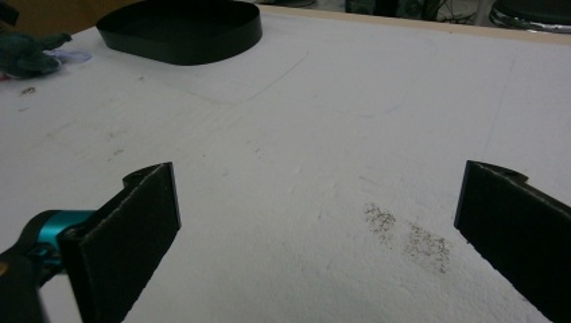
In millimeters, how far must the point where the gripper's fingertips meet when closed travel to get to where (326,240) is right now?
72

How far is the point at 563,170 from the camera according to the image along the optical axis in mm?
185

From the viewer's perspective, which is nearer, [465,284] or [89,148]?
[465,284]

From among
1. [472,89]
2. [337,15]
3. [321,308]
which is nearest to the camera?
[321,308]

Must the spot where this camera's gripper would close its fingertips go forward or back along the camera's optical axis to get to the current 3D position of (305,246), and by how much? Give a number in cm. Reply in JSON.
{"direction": "forward", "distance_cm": 5.6}

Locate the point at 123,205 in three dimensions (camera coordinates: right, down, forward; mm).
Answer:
(-36, 10, 65)

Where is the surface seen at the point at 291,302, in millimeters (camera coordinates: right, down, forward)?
(3, 71, 147)

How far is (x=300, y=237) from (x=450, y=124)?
15.2cm

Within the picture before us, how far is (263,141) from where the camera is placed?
24.2cm

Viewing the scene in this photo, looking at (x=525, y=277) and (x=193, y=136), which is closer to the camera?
(x=525, y=277)

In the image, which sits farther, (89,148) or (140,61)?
(140,61)

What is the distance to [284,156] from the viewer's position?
8.90 inches

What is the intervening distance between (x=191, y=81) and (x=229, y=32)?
76 mm

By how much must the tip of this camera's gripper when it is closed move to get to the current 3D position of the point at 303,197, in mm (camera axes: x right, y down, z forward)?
(3, 18, 83)

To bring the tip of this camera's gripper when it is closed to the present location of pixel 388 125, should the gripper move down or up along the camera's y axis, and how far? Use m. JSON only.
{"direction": "up", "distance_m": 0.035}

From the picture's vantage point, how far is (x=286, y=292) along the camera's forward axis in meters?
0.15

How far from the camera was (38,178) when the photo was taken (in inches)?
9.62

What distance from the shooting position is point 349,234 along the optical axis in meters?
0.17

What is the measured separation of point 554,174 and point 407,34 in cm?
24.1

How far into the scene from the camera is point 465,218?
9.1cm

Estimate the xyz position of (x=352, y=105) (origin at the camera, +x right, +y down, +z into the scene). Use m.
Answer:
(0.060, -0.050, 0.264)

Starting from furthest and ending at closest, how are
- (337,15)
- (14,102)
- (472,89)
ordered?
(337,15) > (14,102) > (472,89)

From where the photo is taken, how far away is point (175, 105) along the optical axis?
0.30 m

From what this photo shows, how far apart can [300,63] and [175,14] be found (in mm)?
330

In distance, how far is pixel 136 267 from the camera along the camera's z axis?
69 millimetres

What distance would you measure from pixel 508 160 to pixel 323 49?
0.772ft

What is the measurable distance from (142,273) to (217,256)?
0.339ft
